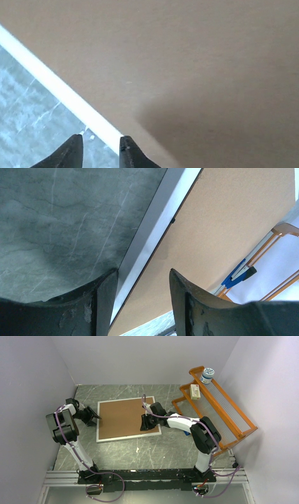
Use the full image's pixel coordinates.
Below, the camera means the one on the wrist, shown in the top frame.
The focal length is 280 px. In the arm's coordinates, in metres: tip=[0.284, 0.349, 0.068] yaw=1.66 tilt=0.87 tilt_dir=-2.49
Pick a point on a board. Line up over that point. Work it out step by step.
Board: pixel (219, 32)
Where the gripper would land: (138, 125)
Gap right in the picture ≈ 0.048 m
Gap up in the picture ≈ 0.058 m
Picture right, in the arm's axes = (cos(yaw), sin(yaw)) = (cos(1.66), sin(1.66)) = (-0.089, 0.996)
Picture up, in the arm's axes = (-sin(yaw), cos(yaw)) = (-0.996, -0.089)
Move = gap right × picture right + gap up × picture up = 0.048 × (-0.089, 0.996) + 0.058 × (-0.996, -0.089) = (-0.062, 0.043) m
Goal = tip + move = (0.284, 0.349) + (-0.062, 0.043) = (0.222, 0.392) m
Distance to move = √((-0.062)² + 0.043²) = 0.075 m
Lined up before moving (within 0.02 m)? 0.075 ≥ 0.02, so no
